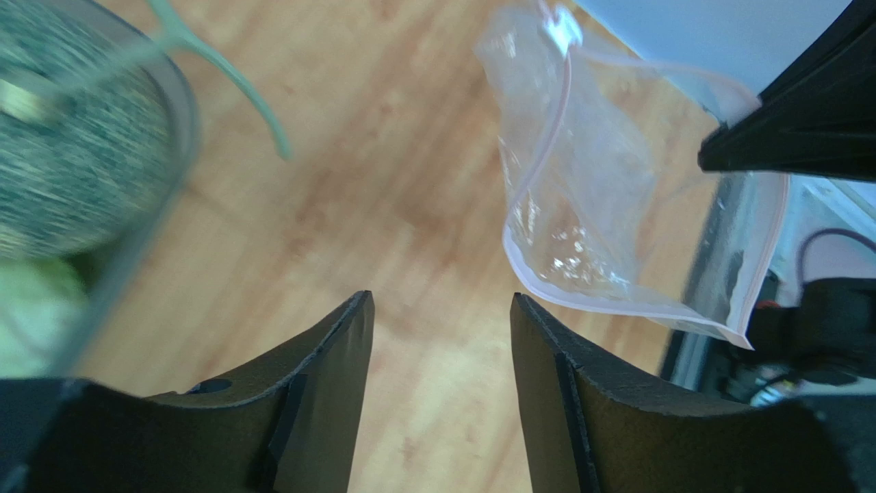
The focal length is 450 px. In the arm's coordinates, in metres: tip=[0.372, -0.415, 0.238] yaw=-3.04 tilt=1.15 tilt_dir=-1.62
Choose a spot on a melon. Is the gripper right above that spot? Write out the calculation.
Melon: at (61, 174)
Going straight down, the gripper lands at: (353, 339)
Error right in the picture ≈ -0.147 m
Error up in the picture ≈ 0.058 m
Picture right, in the arm's axes = (cos(yaw), sin(yaw)) = (cos(-3.04), sin(-3.04)) = (-0.995, -0.101)
Picture up, in the arm's axes = (-sin(yaw), cos(yaw)) = (0.101, -0.995)
Move = error right * picture right + error up * picture up = -0.147 * (-0.995, -0.101) + 0.058 * (0.101, -0.995) = (0.152, -0.043) m
New position = tip + move = (0.372, -0.415) + (0.152, -0.043) = (0.524, -0.458) m
Length of the move = sqrt(0.152^2 + (-0.043)^2) = 0.158 m
Lined up (within 0.02 m)? 0.158 >= 0.02, so no
